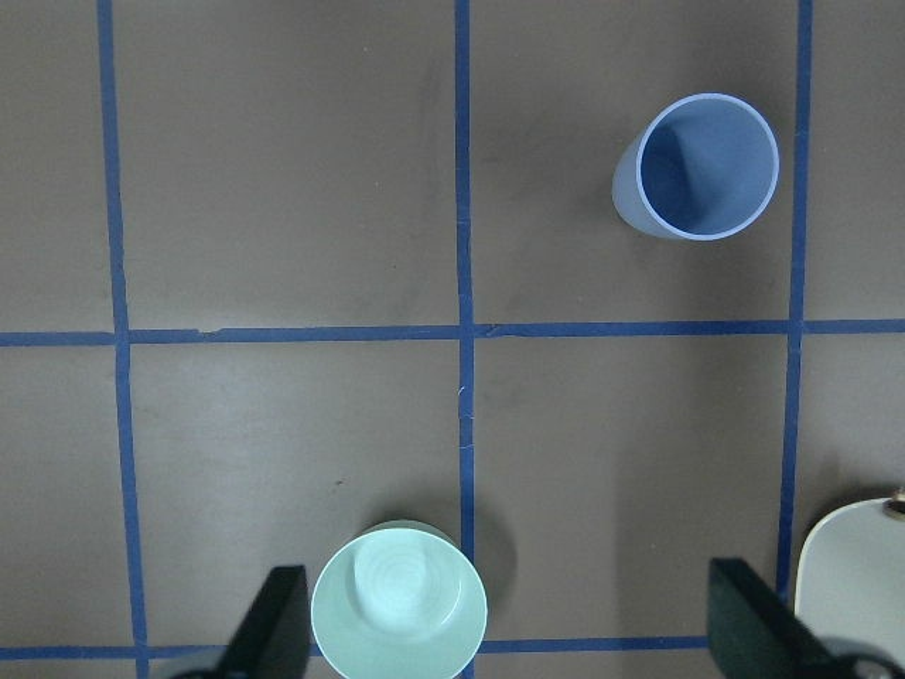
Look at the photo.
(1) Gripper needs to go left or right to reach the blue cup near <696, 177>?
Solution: My answer: right.
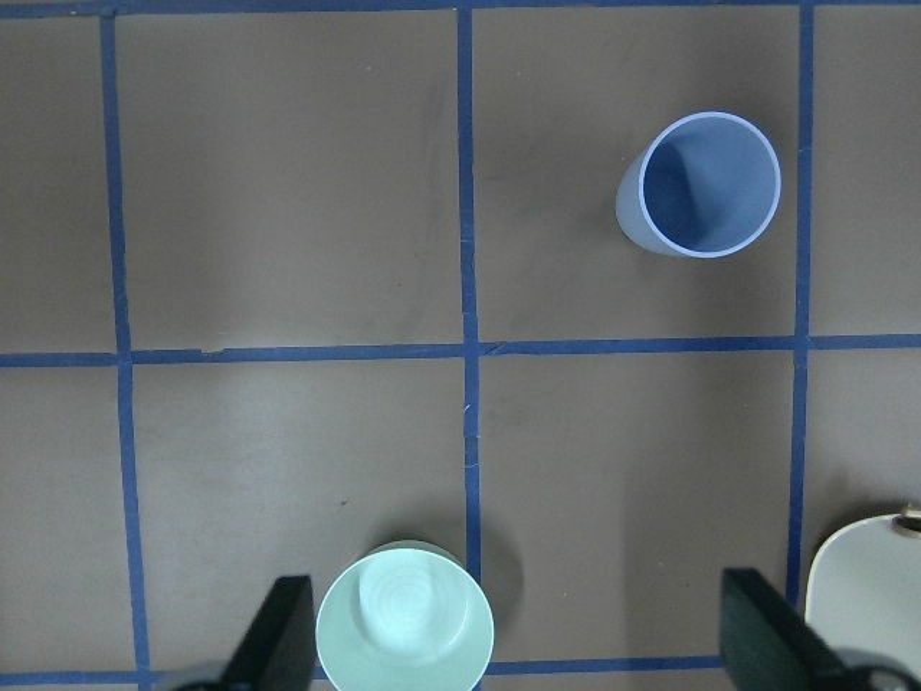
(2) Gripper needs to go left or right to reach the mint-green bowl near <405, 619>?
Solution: My answer: left.
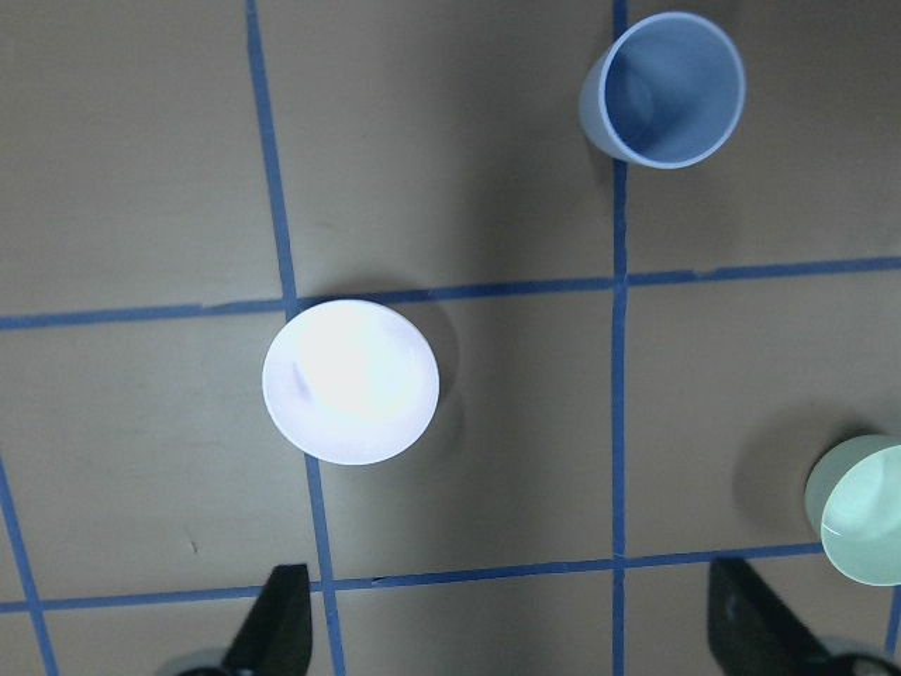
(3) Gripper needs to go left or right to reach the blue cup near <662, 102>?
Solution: My answer: right.
